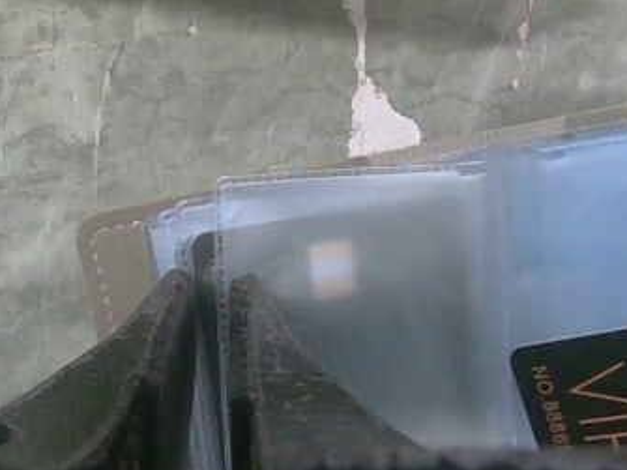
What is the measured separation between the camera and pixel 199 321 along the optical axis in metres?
0.14

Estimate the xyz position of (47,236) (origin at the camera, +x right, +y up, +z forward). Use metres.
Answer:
(-0.050, 0.000, 0.147)

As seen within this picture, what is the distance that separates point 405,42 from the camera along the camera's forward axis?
0.528ft

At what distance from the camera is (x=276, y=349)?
0.345ft

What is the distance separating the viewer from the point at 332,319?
6.27 inches

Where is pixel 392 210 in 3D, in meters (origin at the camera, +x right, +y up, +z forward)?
(0.015, 0.005, 0.157)

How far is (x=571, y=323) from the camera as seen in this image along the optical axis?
0.567 feet

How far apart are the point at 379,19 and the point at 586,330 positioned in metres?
0.08

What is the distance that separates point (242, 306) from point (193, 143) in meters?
0.04

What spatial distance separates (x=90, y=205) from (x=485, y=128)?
0.268 feet

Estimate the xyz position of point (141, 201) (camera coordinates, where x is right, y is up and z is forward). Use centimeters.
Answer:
(-3.3, 0.6, 15.1)

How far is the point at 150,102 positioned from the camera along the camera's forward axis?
14.8 centimetres

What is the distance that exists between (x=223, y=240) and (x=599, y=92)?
0.287 ft

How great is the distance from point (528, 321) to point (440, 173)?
1.48 inches

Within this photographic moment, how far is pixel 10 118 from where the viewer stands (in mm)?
141

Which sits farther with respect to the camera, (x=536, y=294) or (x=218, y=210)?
(x=536, y=294)

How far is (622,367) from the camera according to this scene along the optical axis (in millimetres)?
144

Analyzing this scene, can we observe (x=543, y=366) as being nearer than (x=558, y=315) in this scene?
Yes

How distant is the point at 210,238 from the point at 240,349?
0.161 feet

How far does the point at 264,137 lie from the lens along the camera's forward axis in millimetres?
156
